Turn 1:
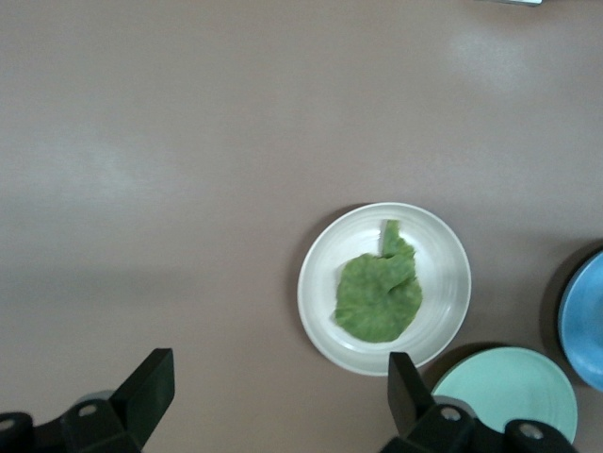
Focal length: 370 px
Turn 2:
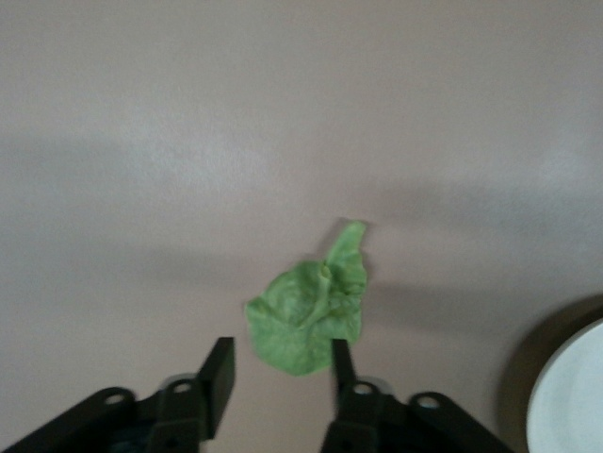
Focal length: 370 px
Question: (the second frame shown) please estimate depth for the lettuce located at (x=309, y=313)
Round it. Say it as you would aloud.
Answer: thirty centimetres

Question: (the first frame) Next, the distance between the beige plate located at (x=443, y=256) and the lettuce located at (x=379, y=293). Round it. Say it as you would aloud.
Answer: nine centimetres

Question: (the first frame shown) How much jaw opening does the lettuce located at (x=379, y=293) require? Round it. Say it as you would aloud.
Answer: eleven centimetres

